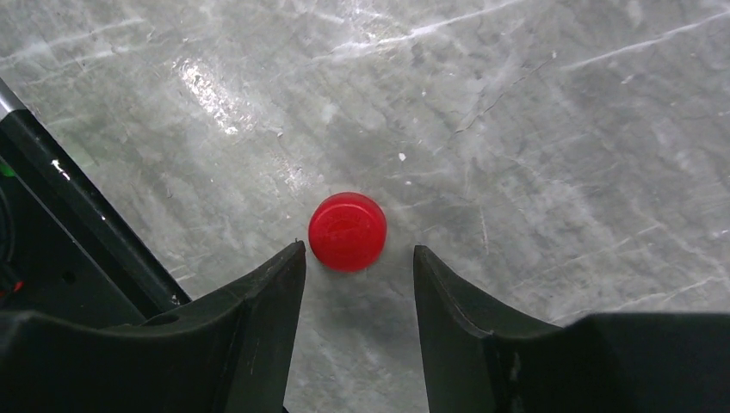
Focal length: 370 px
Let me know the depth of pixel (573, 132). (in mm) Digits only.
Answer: 146
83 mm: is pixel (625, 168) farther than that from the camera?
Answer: Yes.
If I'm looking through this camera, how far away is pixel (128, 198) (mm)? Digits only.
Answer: 164
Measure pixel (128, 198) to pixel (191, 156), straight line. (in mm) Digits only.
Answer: 36
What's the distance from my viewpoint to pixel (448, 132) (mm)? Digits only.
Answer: 148
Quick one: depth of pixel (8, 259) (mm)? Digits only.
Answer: 161
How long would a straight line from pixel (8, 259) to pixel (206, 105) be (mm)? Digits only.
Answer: 111
